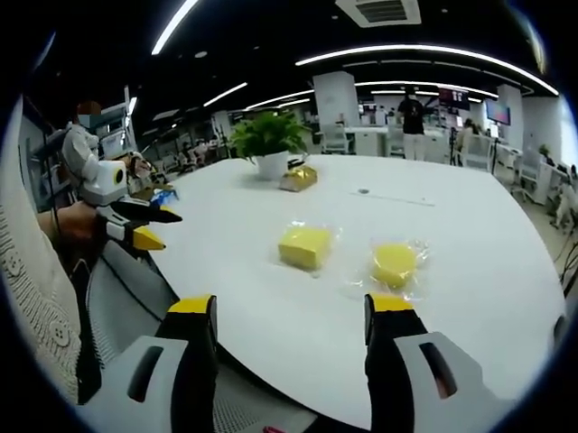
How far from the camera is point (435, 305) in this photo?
8.17 inches

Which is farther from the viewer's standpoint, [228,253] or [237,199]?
[237,199]

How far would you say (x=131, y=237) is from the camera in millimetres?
199

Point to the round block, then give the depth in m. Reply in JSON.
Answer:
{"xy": [395, 263], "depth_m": 0.267}

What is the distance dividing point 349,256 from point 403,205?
282mm

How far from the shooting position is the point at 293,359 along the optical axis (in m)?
0.20

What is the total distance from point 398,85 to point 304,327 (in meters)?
6.39

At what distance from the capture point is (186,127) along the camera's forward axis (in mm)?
4743

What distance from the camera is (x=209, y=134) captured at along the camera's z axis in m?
5.12

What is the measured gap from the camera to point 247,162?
1.54m

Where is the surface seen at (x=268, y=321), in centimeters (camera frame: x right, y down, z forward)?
(-3.3, 16.4, 25.7)

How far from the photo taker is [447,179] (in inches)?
24.39

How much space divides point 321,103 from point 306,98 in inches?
19.68

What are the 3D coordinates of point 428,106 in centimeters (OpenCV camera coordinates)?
(403.0, -313.4, 380.3)

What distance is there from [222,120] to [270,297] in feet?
19.78

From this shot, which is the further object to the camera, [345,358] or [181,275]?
[181,275]

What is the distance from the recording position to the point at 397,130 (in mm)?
2499
